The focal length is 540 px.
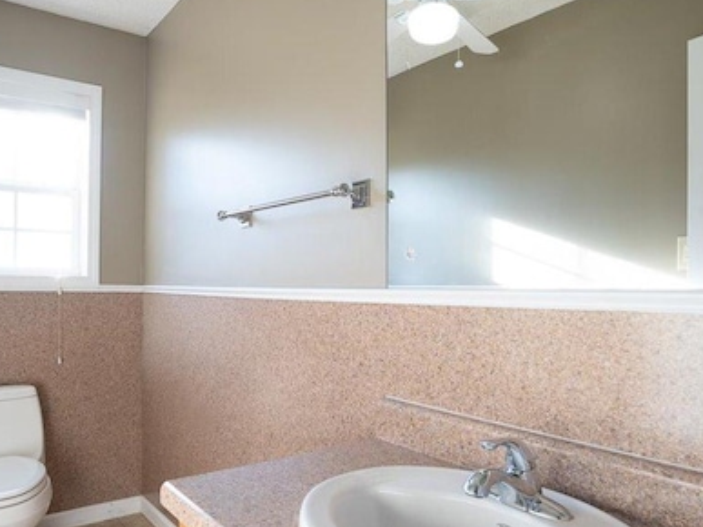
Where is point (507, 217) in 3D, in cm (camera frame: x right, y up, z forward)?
(33, 10, 118)

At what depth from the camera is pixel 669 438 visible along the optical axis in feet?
2.92

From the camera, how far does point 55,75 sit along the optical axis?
8.53 feet

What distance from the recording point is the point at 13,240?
100 inches

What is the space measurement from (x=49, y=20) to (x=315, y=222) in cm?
196

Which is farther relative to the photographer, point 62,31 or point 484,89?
point 62,31

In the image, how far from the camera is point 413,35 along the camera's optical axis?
138 centimetres

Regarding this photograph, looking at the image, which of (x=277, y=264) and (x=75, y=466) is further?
(x=75, y=466)

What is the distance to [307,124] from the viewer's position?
1.72m

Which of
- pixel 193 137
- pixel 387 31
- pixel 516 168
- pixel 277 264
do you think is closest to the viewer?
pixel 516 168

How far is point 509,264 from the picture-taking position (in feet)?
3.79

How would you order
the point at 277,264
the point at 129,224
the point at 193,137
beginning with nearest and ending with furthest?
the point at 277,264 < the point at 193,137 < the point at 129,224

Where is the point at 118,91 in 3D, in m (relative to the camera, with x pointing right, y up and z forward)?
(-1.23, 0.91, 2.79)

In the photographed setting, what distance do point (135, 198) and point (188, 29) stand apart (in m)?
0.92

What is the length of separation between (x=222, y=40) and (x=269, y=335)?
4.04 ft

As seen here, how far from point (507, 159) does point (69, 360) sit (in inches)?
92.0

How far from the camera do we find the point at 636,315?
0.94m

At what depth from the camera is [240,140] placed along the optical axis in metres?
2.06

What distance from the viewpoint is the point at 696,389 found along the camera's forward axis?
87 cm

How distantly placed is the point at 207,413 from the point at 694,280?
1.80 m

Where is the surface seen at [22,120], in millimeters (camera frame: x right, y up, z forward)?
(-1617, 700, 2566)

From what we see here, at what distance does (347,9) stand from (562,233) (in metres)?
0.93

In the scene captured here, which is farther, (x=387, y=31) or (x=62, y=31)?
(x=62, y=31)
